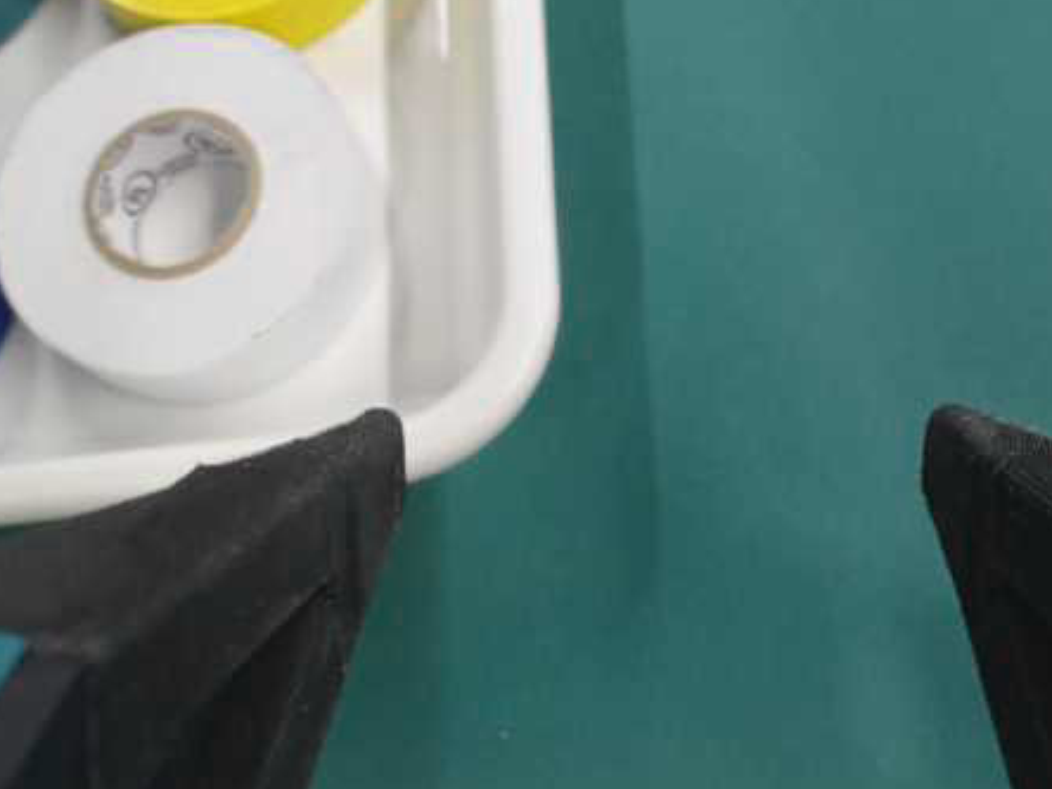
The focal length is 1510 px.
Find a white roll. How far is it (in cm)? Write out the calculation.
Location: (190, 202)
Edges: (24, 319), (344, 120)
Size in the image = sqrt((344 - 24)**2 + (319 - 120)**2) = 377 px
Actual size ~ 7.3 cm
Distance = focal length * actual size / size in the image = 1510 * 7.3 / 377 = 29.2 cm
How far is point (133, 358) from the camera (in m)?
0.285
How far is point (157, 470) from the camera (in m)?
0.257
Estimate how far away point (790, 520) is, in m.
0.276
